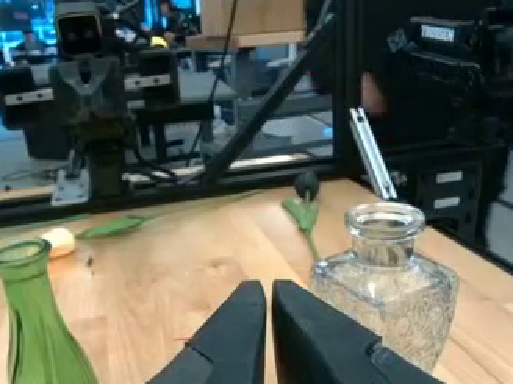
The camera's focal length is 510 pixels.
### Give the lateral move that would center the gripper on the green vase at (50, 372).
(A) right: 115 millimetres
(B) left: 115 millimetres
B

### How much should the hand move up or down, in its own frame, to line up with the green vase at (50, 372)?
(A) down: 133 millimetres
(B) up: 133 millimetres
A

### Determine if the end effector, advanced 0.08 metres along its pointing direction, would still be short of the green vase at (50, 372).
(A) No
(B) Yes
B

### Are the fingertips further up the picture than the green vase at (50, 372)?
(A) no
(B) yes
B

